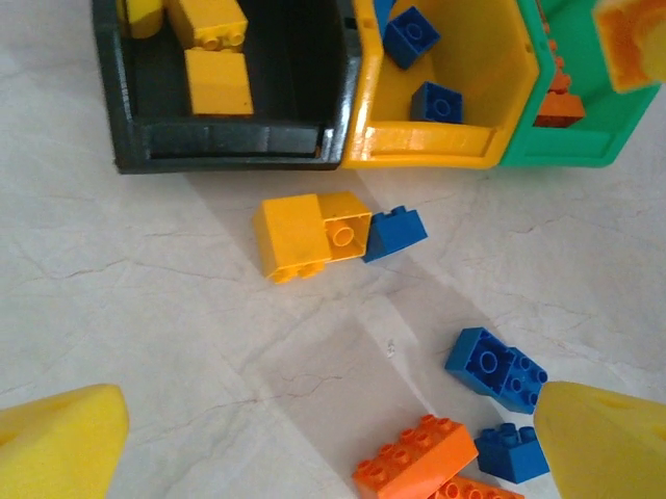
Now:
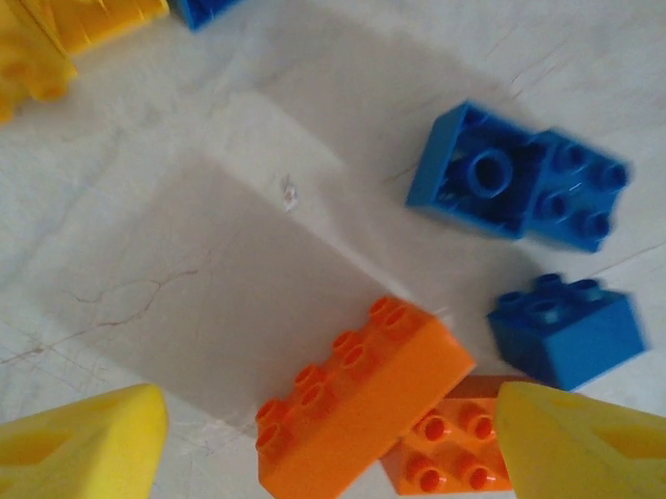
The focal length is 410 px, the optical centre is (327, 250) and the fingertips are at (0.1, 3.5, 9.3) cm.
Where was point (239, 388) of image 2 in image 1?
[346, 450]
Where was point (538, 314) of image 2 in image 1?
[505, 438]
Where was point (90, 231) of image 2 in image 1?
[297, 343]
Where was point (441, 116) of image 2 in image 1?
[466, 329]
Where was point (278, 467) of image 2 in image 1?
[379, 492]
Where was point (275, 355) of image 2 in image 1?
[368, 434]
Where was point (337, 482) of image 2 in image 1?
out of view
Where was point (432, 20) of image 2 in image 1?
[464, 283]
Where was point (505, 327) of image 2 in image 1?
[486, 446]
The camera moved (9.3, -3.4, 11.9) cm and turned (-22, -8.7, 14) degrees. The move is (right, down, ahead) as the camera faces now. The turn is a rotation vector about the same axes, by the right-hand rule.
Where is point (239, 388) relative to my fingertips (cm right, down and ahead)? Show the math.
Match in image 1: (346, 450)
Lens distortion: small
Corrected for the turn = (346, 450) rotated by (22, 8.7, -14) degrees = (431, 266)
Disparity in x = 431 − 239 = 192 px
Pixels from centre = 431 − 327 = 104 px
Depth = (focal length × move right − pixels from centre × move ahead) ÷ disparity = (410 × 9.3 − 104 × 11.9) ÷ 192 = (3813 − 1237.6) ÷ 192 = 2575.4 ÷ 192 = 13.4 cm
Right of the camera = (x − centre x) × depth ÷ focal length = (239 − 327) × 13.4 ÷ 410 = -2.9 cm
Down from the camera = (y − centre y) × depth ÷ focal length = (388 − 250) × 13.4 ÷ 410 = 4.5 cm
From the fingertips = (right, down, depth) − fingertips = (-2.9, 4.5, 13.4) − (0.1, 3.5, 9.3) = (-3.0, 1.0, 4.1) cm
Between the fingers? no
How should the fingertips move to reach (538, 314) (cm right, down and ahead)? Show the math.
Match in image 1: (505, 438)
Lens distortion: small
Corrected for the turn = (505, 438) rotated by (22, 8.7, -14) degrees = (590, 223)
Disparity in y = 223 − 314 = -91 px
Pixels from centre = 223 − 250 = -27 px
Depth = (focal length × move down − pixels from centre × move ahead) ÷ disparity = (410 × (-3.4) − (-27) × 11.9) ÷ (-91) = (-1394 − (-321.3)) ÷ (-91) = -1072.7 ÷ (-91) = 11.8 cm
Right of the camera = (x − centre x) × depth ÷ focal length = (538 − 327) × 11.8 ÷ 410 = 6.1 cm
Down from the camera = (y − centre y) × depth ÷ focal length = (314 − 250) × 11.8 ÷ 410 = 1.8 cm
From the fingertips = (right, down, depth) − fingertips = (6.1, 1.8, 11.8) − (0.1, 3.5, 9.3) = (6.0, -1.7, 2.5) cm
Between the fingers? no
